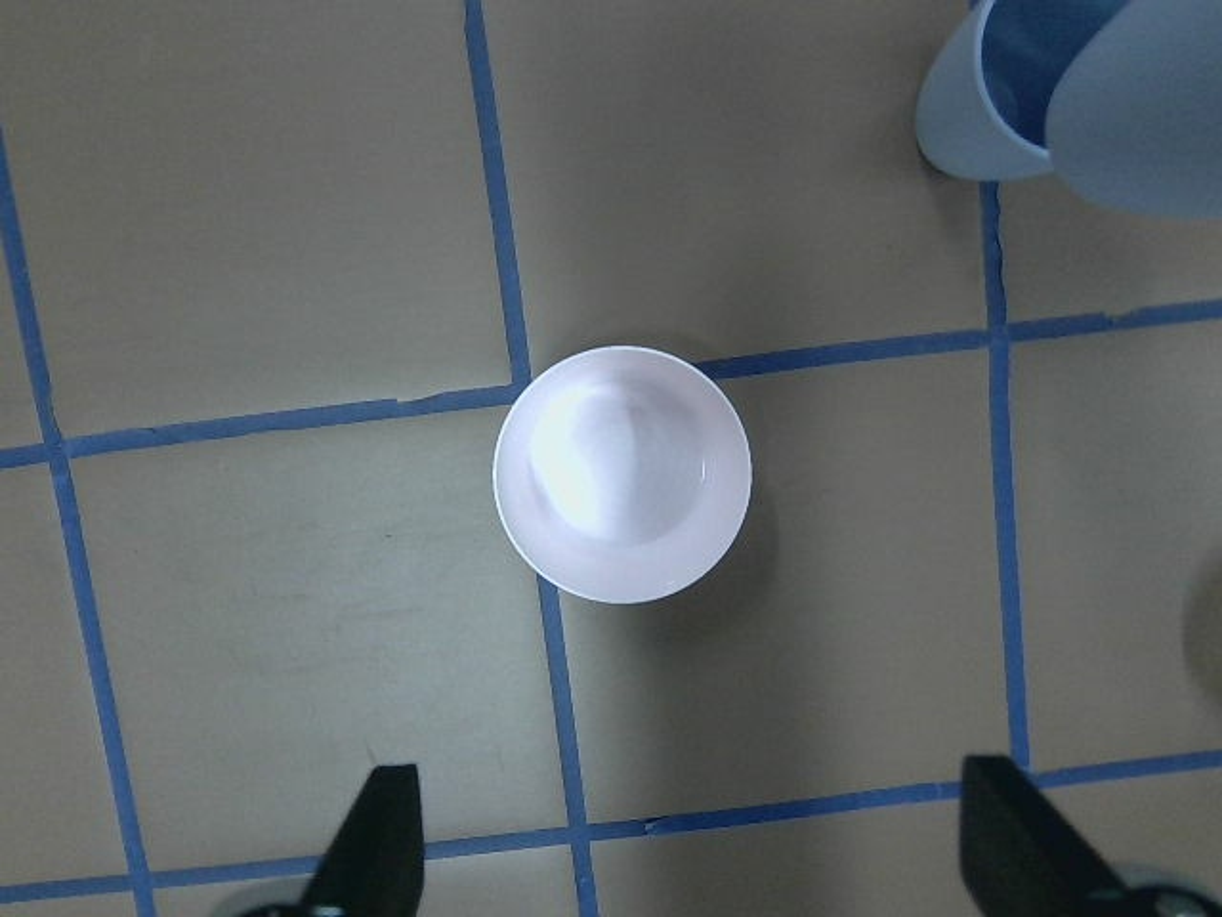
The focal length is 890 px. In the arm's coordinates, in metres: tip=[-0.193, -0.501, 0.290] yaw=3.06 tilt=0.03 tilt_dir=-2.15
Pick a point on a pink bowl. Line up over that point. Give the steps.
Pink bowl: pixel (623, 472)
Where the gripper would land: (638, 522)
Error right in the picture ≈ -0.007 m
Error up in the picture ≈ 0.026 m
Picture right, in the arm's axes = (cos(yaw), sin(yaw)) = (cos(3.06), sin(3.06)) = (-0.997, 0.082)
Picture up, in the arm's axes = (-sin(yaw), cos(yaw)) = (-0.082, -0.997)
Move = error right × picture right + error up × picture up = -0.007 × (-0.997, 0.082) + 0.026 × (-0.082, -0.997) = (0.005, -0.026) m
New position = tip + move = (-0.193, -0.501) + (0.005, -0.026) = (-0.188, -0.527) m
Length of the move = √(0.005² + (-0.026)²) = 0.026 m
Lined up before moving (within 0.02 m)? 0.026 ≥ 0.02, so no
